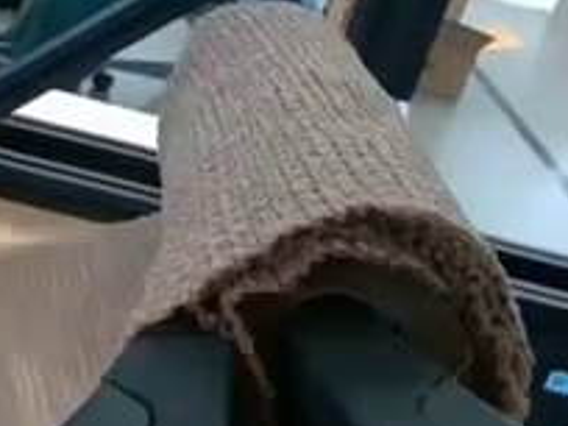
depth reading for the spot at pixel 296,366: 0.083 meters
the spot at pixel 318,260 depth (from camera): 0.091 meters
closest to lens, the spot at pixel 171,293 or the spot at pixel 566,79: The spot at pixel 171,293
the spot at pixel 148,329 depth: 0.085 meters
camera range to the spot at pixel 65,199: 0.494 meters
